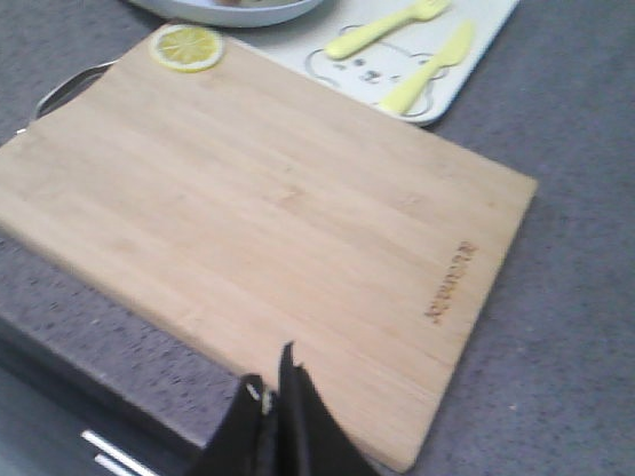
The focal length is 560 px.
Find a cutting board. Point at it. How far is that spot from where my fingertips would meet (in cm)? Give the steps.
Where the fingertips would meet: pixel (279, 415), depth ≈ 11.7 cm
Cutting board: pixel (245, 217), depth ≈ 37.0 cm
Ahead = object depth − fingertip depth = 37.0 − 11.7 = 25.3 cm
Right of the fingertips ≈ -1.6 cm
Down from the fingertips ≈ -6.0 cm
Distance = √(ahead² + right² + down²) = √(25.3² + (-1.6)² + (-6.0)²) = 26.1 cm
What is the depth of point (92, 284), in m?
0.34
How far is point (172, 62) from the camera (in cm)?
44.9
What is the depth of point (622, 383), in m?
0.35
